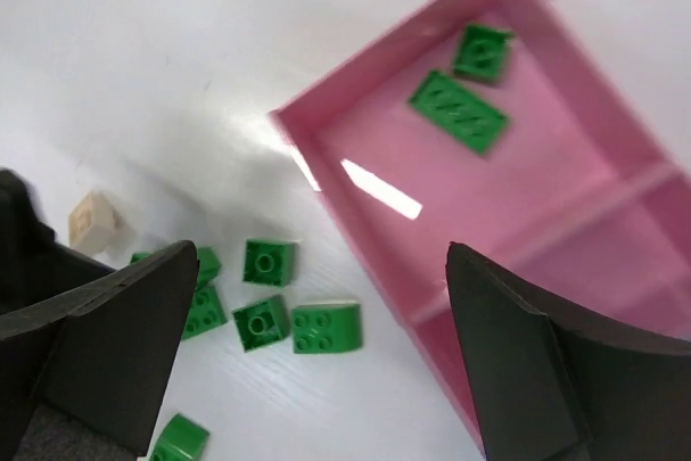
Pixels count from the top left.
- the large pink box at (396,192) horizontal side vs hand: Right
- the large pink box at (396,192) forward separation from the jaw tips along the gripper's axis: 13.3 centimeters
